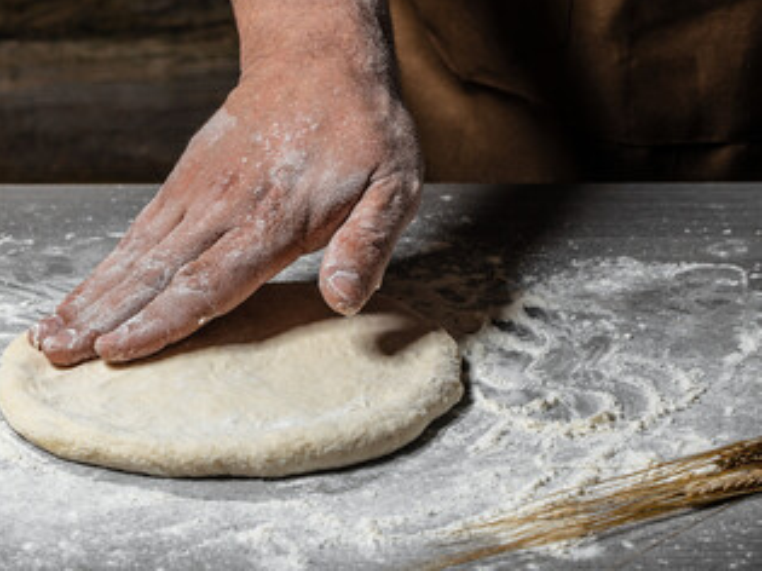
Determine the length of the flattened round dough seen at (245, 390). I need it in cm. Leave out the unit. -> 22.0
